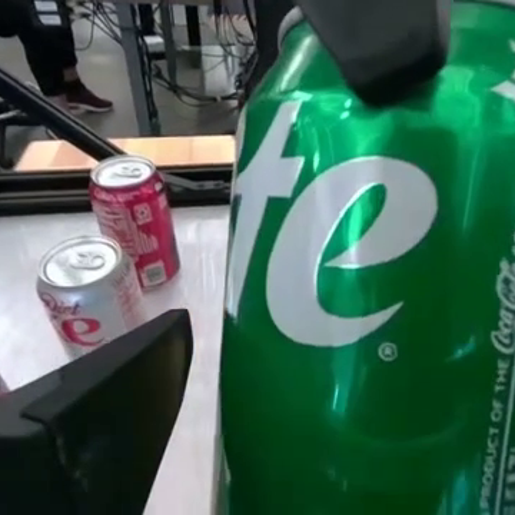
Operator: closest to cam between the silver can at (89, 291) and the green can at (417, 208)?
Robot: the green can
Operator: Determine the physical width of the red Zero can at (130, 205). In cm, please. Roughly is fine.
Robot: 6 cm
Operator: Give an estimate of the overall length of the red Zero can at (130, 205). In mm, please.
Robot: 129 mm
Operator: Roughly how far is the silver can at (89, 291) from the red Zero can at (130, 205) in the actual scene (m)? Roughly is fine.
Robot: 0.12 m
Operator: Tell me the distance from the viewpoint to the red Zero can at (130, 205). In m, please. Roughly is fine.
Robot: 0.40 m
